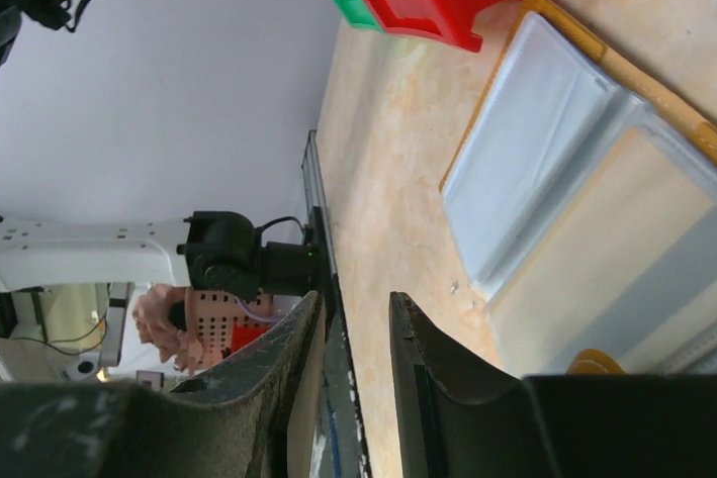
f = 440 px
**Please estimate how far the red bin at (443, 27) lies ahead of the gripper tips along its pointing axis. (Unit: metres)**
The gripper's remaining advance to be level with the red bin at (443, 27) is 0.108 m.

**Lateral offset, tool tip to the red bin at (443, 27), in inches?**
To be in line with the red bin at (443, 27), the fingertips should slide 1.4 in right.

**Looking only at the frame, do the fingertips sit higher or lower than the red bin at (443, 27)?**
In the frame, the fingertips appear lower than the red bin at (443, 27).

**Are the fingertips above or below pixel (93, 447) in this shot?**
The fingertips appear above pixel (93, 447) in the shot.

